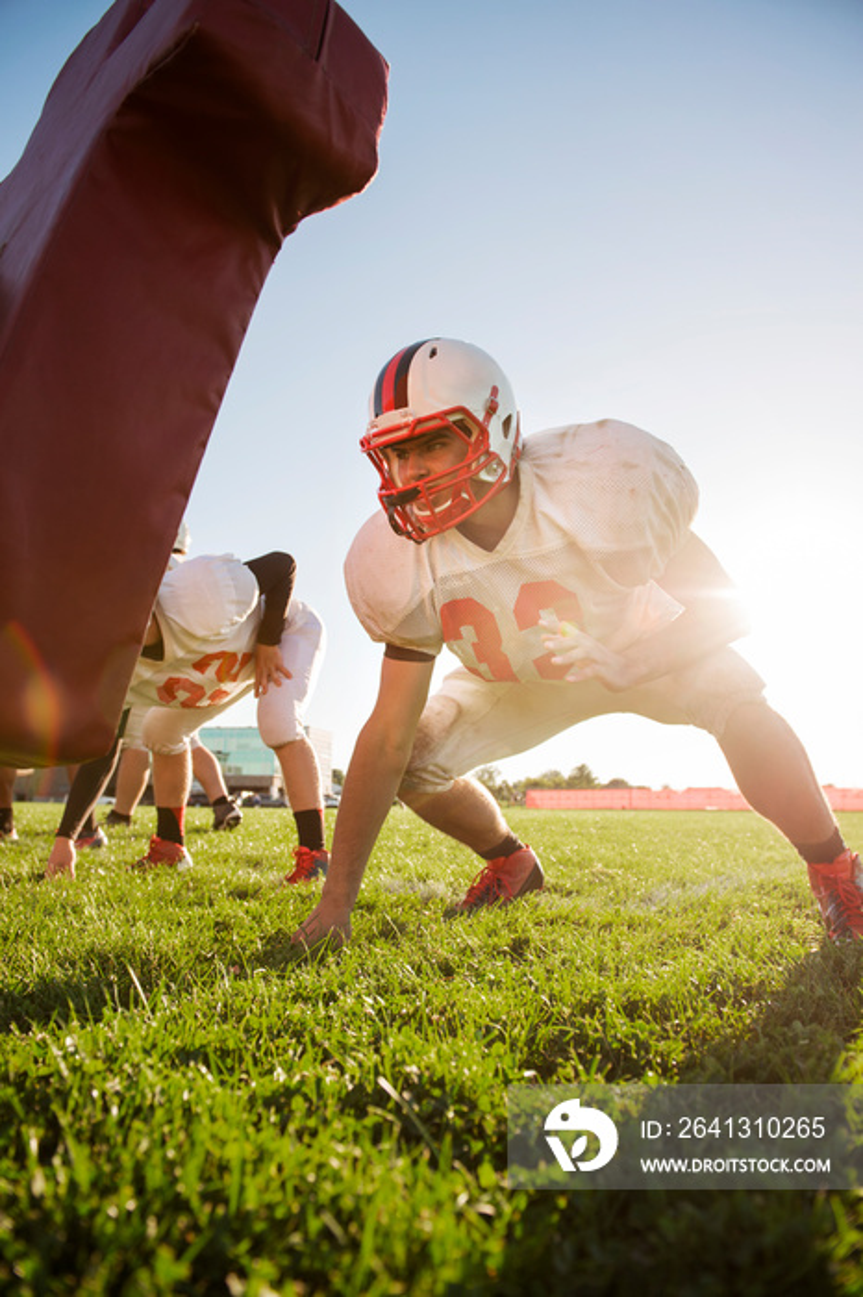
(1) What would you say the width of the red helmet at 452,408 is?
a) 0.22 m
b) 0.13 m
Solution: a
